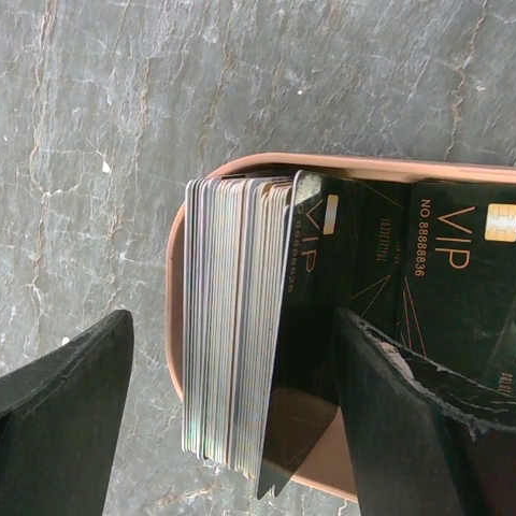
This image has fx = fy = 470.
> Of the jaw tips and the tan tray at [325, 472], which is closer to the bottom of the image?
The tan tray at [325, 472]
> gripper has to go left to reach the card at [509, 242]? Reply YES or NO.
NO
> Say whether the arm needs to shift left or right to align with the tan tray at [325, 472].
Right
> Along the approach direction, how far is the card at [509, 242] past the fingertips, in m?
Around 0.010 metres
